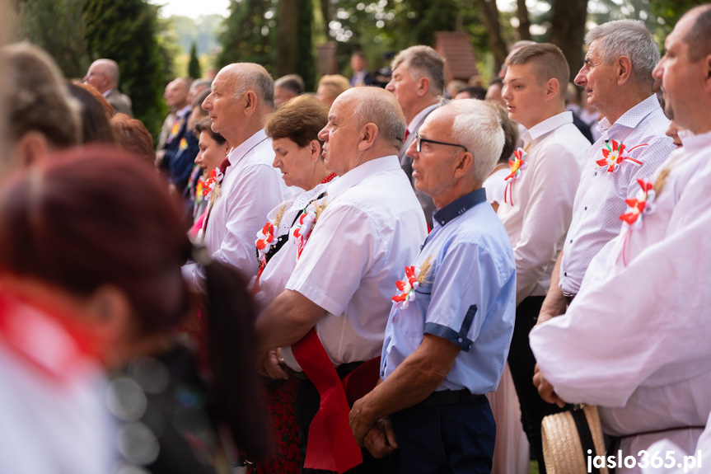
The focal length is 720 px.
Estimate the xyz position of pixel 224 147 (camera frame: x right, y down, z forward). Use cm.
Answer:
(-100, -68, 552)

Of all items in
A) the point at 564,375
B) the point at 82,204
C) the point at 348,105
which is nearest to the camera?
the point at 82,204

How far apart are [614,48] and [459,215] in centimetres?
126

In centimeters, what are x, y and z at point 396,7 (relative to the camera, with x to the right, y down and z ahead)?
(164, -914, 2881)

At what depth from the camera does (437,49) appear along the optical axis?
78.5 ft

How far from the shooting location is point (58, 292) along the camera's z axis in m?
1.19

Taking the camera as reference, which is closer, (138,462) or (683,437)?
(138,462)

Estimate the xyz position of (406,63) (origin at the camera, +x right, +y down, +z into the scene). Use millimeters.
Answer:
(394, -1335, 5590)

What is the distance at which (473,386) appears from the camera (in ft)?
9.59

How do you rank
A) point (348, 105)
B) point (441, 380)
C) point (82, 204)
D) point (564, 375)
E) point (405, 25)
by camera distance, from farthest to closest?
point (405, 25), point (348, 105), point (441, 380), point (564, 375), point (82, 204)

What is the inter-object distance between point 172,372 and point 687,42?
5.87ft

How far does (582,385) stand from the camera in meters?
2.18

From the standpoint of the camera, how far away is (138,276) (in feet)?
4.06

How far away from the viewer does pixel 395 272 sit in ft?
10.8

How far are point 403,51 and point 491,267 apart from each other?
3.25m

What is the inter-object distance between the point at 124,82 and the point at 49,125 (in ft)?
37.7

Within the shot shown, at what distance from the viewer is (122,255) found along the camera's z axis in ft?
3.94

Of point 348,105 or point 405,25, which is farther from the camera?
point 405,25

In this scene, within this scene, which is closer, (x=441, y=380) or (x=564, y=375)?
(x=564, y=375)

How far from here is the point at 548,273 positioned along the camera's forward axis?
4.16 metres

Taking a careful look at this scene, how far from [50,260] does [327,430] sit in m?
2.31

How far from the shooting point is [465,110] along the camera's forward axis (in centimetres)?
313

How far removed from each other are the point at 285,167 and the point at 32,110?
2.39 metres
